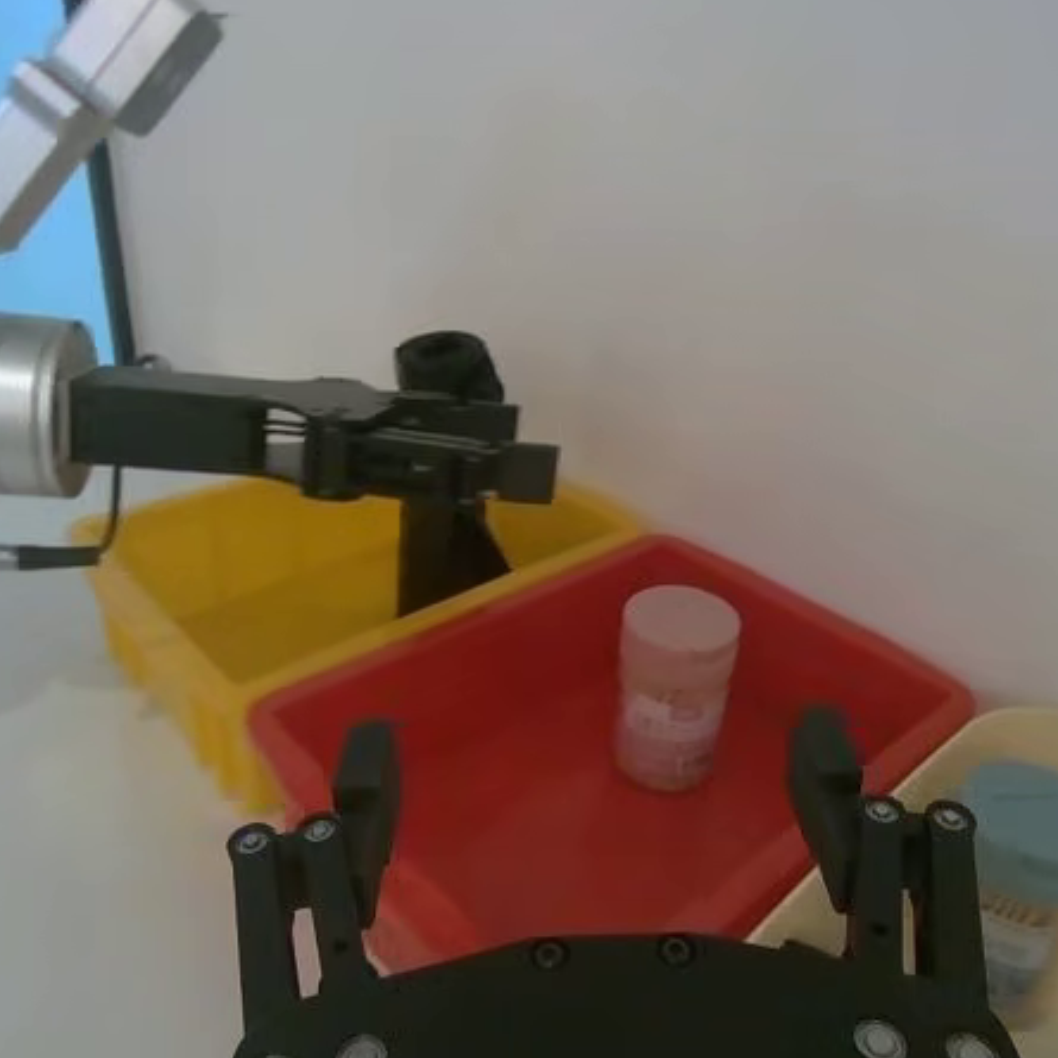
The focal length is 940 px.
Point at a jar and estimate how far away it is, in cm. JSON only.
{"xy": [681, 633], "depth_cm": 38.5}
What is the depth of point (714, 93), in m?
0.410
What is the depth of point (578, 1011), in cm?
10.4
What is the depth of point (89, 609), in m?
0.503
